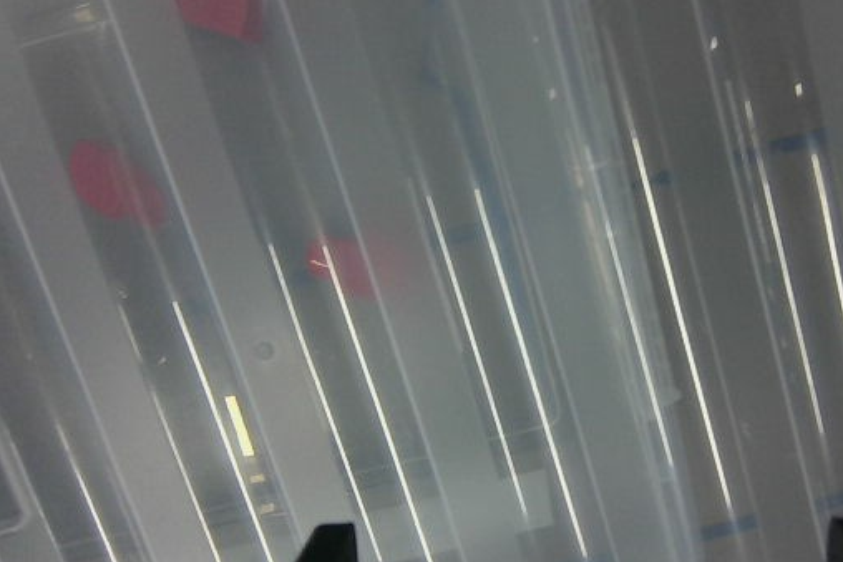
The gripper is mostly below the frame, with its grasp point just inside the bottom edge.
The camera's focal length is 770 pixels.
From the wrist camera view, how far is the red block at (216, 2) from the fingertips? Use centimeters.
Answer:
23 centimeters
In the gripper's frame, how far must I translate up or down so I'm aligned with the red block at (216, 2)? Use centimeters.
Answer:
up 14 centimeters
